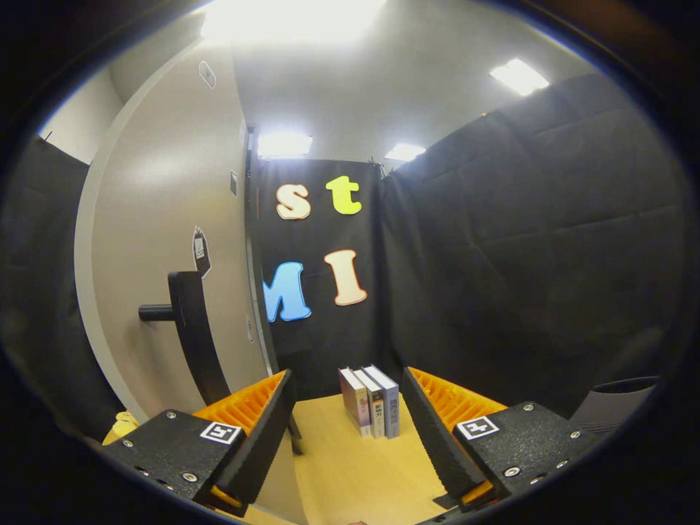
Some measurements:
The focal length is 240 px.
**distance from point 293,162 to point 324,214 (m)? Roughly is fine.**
0.70 meters

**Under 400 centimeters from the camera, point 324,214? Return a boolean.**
true

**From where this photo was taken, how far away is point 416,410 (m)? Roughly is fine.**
0.10 meters

